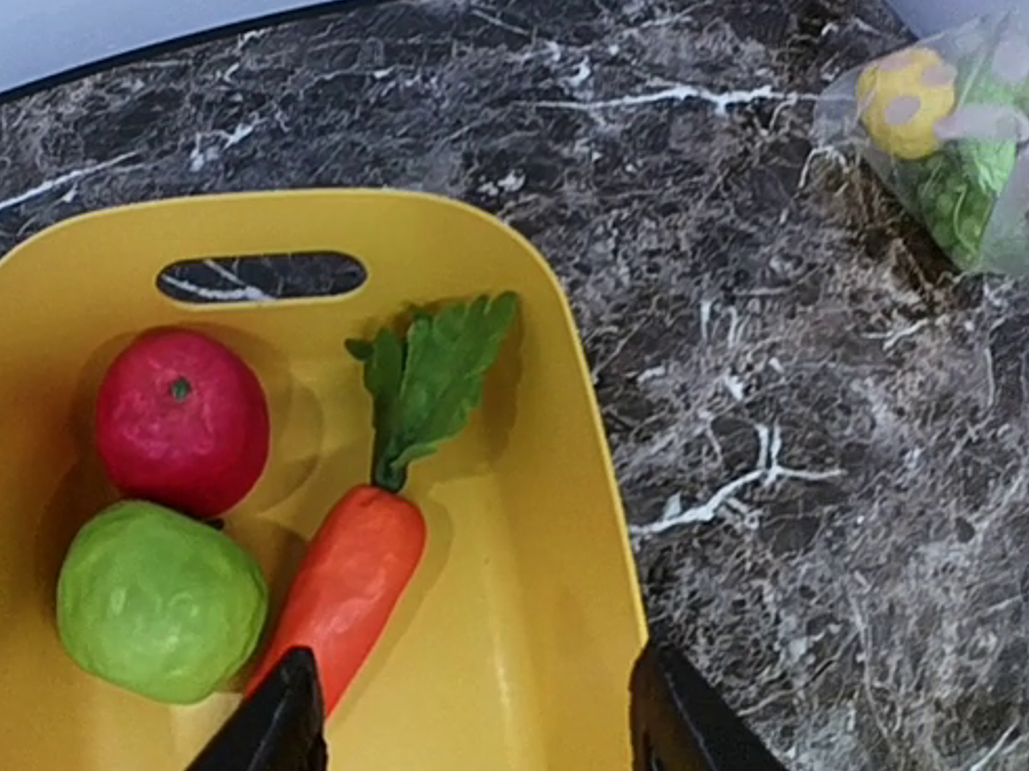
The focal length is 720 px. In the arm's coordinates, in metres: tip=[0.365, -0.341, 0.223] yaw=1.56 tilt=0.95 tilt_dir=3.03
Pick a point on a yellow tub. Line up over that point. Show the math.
Yellow tub: at (492, 684)
Spot straight below the gripper: (411, 673)
Gap right in the picture ≈ 0.033 m
Gap up in the picture ≈ -0.006 m
Picture right, in the arm's axes = (cos(yaw), sin(yaw)) = (cos(1.56), sin(1.56)) = (0.011, 1.000)
Picture up, in the arm's axes = (-sin(yaw), cos(yaw)) = (-1.000, 0.011)
Move = gap right * picture right + gap up * picture up = 0.033 * (0.011, 1.000) + (-0.006) * (-1.000, 0.011) = (0.006, 0.033) m
New position = tip + move = (0.365, -0.341) + (0.006, 0.033) = (0.371, -0.308) m
Length of the move = sqrt(0.006^2 + 0.033^2) = 0.034 m
Lined up before the move (within 0.02 m)? 0.034 >= 0.02, so no
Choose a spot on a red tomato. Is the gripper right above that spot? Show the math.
Red tomato: at (180, 408)
Spot straight below the gripper: (411, 673)
Gap right in the picture ≈ -0.089 m
Gap up in the picture ≈ 0.089 m
Picture right, in the arm's axes = (cos(yaw), sin(yaw)) = (cos(1.56), sin(1.56)) = (0.011, 1.000)
Picture up, in the arm's axes = (-sin(yaw), cos(yaw)) = (-1.000, 0.011)
Move = gap right * picture right + gap up * picture up = -0.089 * (0.011, 1.000) + 0.089 * (-1.000, 0.011) = (-0.090, -0.088) m
New position = tip + move = (0.365, -0.341) + (-0.090, -0.088) = (0.275, -0.429) m
Length of the move = sqrt((-0.090)^2 + (-0.088)^2) = 0.126 m
Lined up (within 0.02 m)? 0.126 >= 0.02, so no
